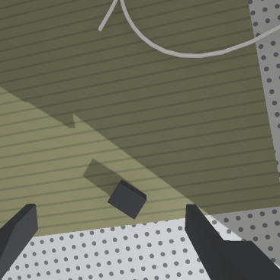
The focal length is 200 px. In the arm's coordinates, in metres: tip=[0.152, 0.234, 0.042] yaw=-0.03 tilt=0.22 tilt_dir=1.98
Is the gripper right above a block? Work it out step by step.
Block: pixel (127, 199)
Going straight down, the gripper lands at: (121, 196)
Gap right in the image ≈ 0.007 m
Gap up in the image ≈ -0.004 m
Image right, in the arm's axes = (cos(yaw), sin(yaw)) = (cos(-0.03), sin(-0.03)) = (1.000, -0.030)
Image up, in the arm's axes = (-sin(yaw), cos(yaw)) = (0.030, 1.000)
Move = gap right * image right + gap up * image up = 0.007 * (1.000, -0.030) + (-0.004) * (0.030, 1.000) = (0.007, -0.004) m
New position = tip + move = (0.152, 0.234) + (0.007, -0.004) = (0.159, 0.230) m
Length of the move = sqrt(0.007^2 + (-0.004)^2) = 0.008 m
Lined up (within 0.02 m)? 0.008 < 0.02, so yes
